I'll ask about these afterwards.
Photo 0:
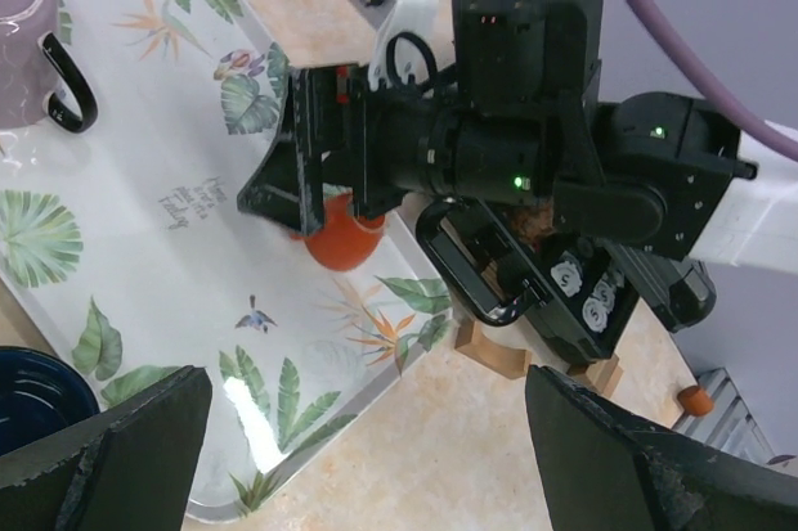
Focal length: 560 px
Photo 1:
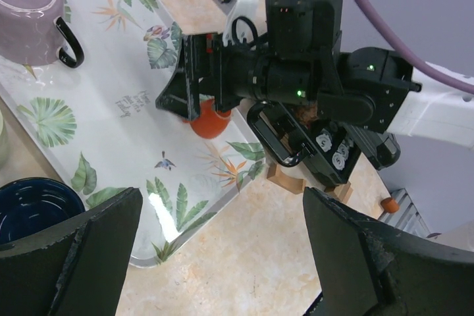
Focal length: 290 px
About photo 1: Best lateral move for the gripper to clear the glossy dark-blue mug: right.
